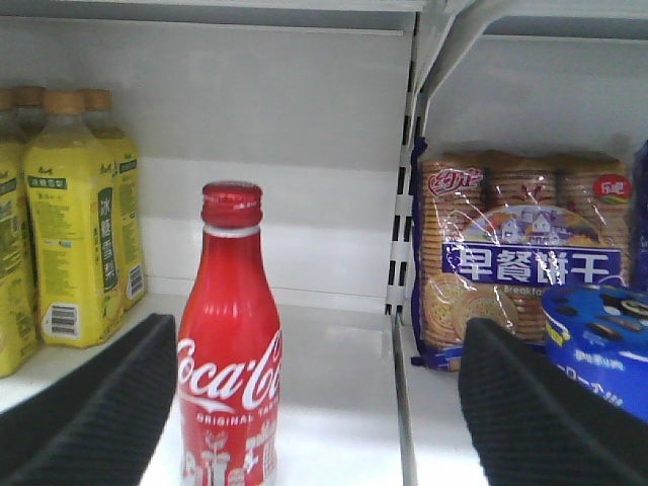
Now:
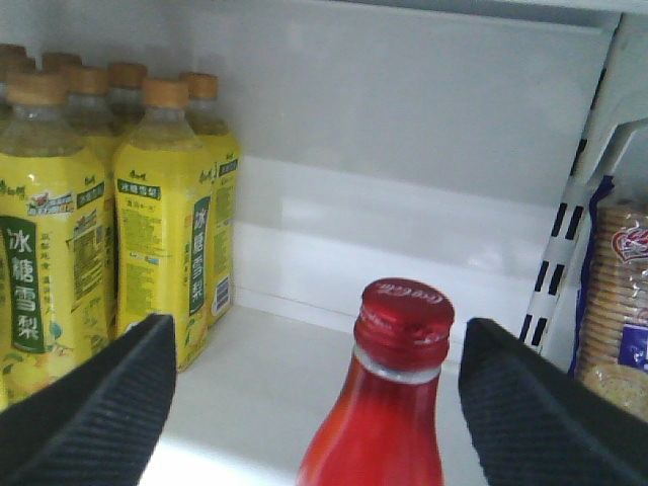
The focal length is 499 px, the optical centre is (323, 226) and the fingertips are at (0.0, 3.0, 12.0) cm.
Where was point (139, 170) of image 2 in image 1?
[46, 166]
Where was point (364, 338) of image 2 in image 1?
[208, 215]
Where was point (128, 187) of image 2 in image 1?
[37, 182]
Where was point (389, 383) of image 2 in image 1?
[226, 239]
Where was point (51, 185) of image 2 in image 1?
out of view
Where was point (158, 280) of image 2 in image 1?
[72, 261]
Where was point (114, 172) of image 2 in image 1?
[25, 172]
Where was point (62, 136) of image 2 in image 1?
out of view
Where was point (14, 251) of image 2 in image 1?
out of view
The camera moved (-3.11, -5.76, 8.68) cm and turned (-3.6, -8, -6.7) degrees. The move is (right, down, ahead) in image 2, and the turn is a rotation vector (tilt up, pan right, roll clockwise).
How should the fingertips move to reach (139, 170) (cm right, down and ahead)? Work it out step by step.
Match in image 1: (46, 166)
Lens distortion: small
With the camera's turn undone = (46, 166) rotated by (3.6, 8, 6.7) degrees = (138, 112)
Shift in y = 112 - 170 = -58 px
Pixels from centre = 112 - 226 = -114 px
Depth = (focal length * move down - pixels from centre * move ahead) / shift = (499 * (-5.76) - (-114) * 8.68) / (-58) = (-2874.24 - (-989.52)) / (-58) = -1884.72 / (-58) = 32.5 cm
Right of the camera = (x - centre x) * depth / focal length = (139 - 323) * 32.5 / 499 = -12.0 cm
Down from the camera = (y - centre y) * depth / focal length = (170 - 226) * 32.5 / 499 = -3.6 cm
Offset = (right, down, depth) - fingertips = (-12.0, -3.6, 32.5) - (0.0, 3.0, 12.0) = (-12.0, -6.6, 20.5) cm
Would the fingertips close on that exact spot? no
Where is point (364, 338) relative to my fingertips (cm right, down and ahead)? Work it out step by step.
Match in image 1: (208, 215)
Lens distortion: small
With the camera's turn undone = (208, 215) rotated by (3.6, 8, 6.7) degrees = (283, 175)
Shift in y = 175 - 338 = -163 px
Pixels from centre = 175 - 226 = -51 px
Depth = (focal length * move down - pixels from centre * move ahead) / shift = (499 * (-5.76) - (-51) * 8.68) / (-163) = (-2874.24 - (-442.68)) / (-163) = -2431.56 / (-163) = 14.9 cm
Right of the camera = (x - centre x) * depth / focal length = (364 - 323) * 14.9 / 499 = 1.2 cm
Down from the camera = (y - centre y) * depth / focal length = (338 - 226) * 14.9 / 499 = 3.3 cm
Offset = (right, down, depth) - fingertips = (1.2, 3.3, 14.9) - (0.0, 3.0, 12.0) = (1.2, 0.3, 2.9) cm
Would the fingertips close on that exact spot? no
